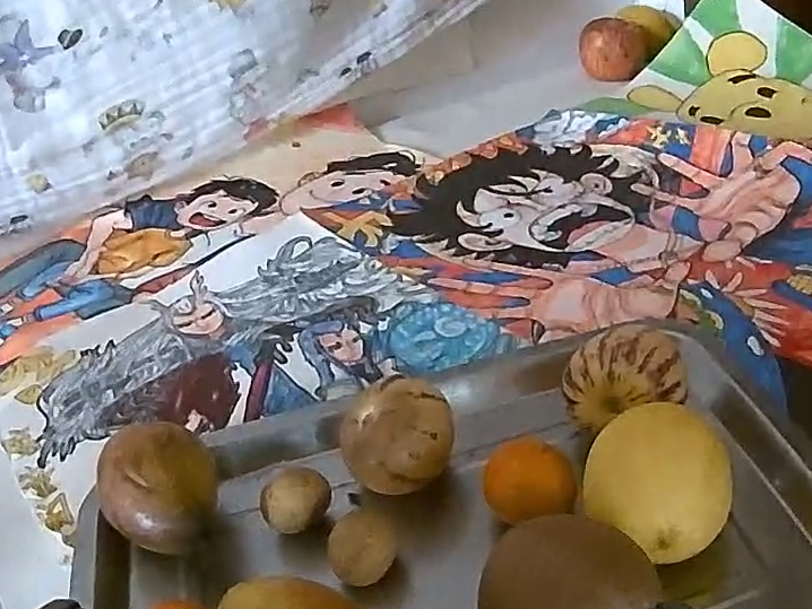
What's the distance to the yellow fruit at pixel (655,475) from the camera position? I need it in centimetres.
Roughly 27.7 cm

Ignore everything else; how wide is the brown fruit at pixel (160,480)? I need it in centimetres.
Roughly 4.9 cm

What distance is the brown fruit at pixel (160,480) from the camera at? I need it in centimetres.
Roughly 32.5 cm

